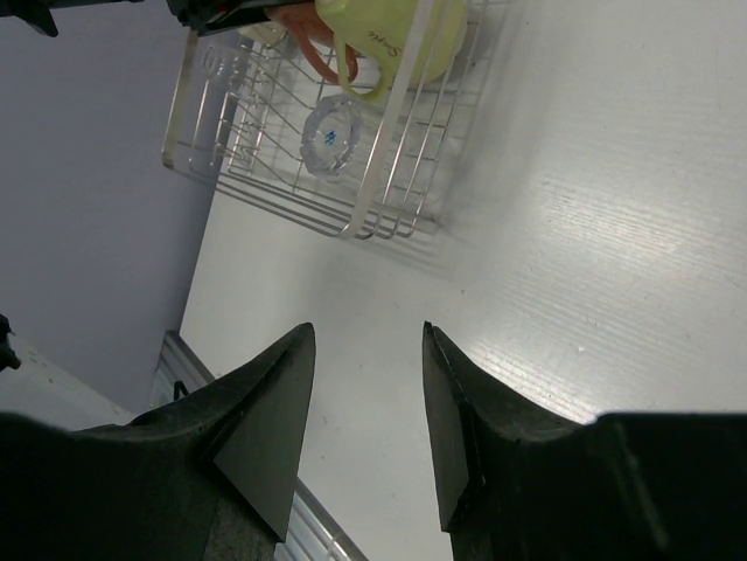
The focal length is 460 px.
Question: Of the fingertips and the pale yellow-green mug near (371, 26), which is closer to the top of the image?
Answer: The pale yellow-green mug near (371, 26) is closer to the top edge than the fingertips.

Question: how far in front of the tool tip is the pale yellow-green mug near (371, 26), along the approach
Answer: I'd say 28.5 centimeters.

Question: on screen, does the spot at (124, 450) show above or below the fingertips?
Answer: In the picture, the spot at (124, 450) is below the fingertips.

